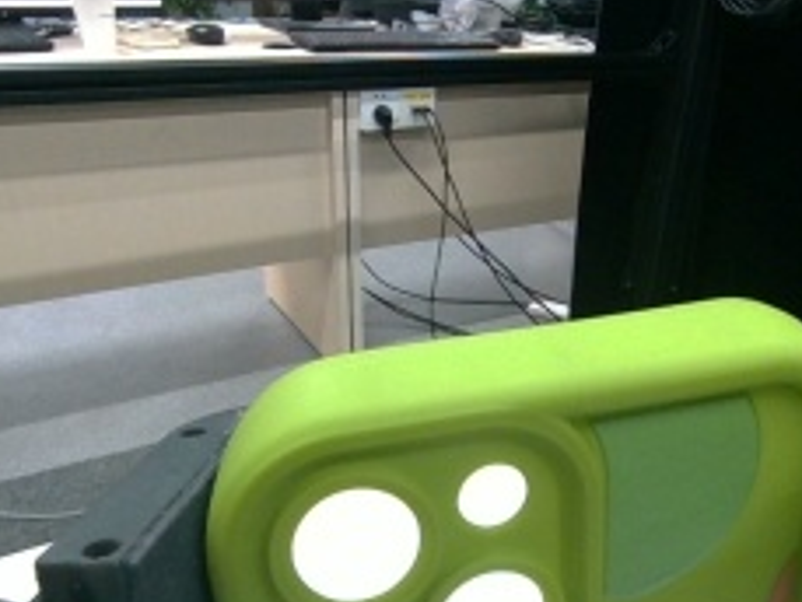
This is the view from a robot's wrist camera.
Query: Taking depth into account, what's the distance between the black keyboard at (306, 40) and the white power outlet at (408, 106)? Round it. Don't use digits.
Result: Twenty-three centimetres.
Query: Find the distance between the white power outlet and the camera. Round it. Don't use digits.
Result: One hundred fifty-seven centimetres.
